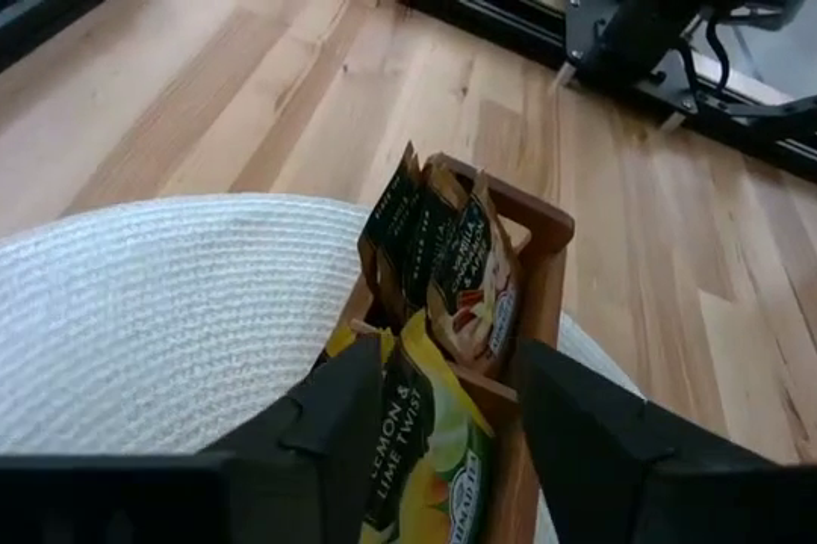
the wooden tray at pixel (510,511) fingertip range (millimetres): 69
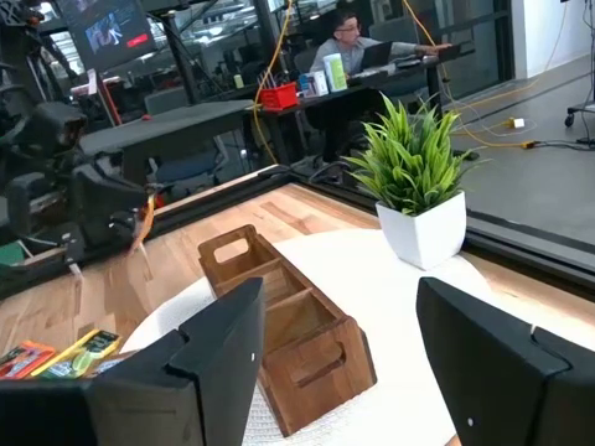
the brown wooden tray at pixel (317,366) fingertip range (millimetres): 170
